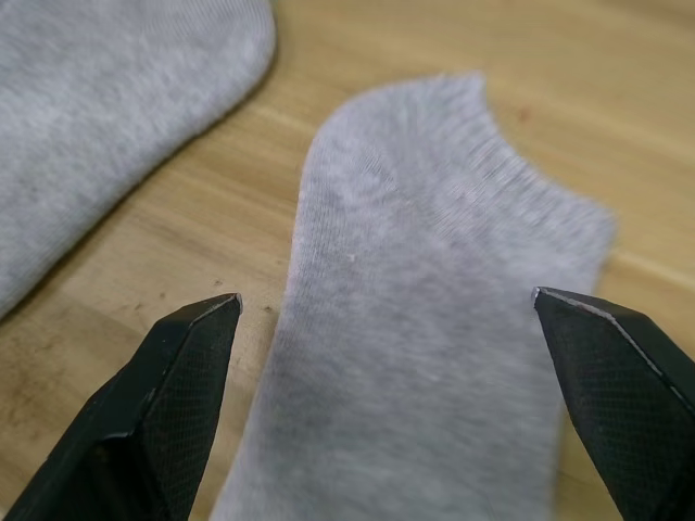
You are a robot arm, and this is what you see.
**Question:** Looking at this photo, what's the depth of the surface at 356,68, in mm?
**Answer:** 140 mm

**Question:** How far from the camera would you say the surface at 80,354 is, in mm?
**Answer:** 116 mm

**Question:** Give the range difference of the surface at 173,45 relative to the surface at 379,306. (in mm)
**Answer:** 26 mm

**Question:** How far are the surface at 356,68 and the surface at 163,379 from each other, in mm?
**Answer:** 116 mm

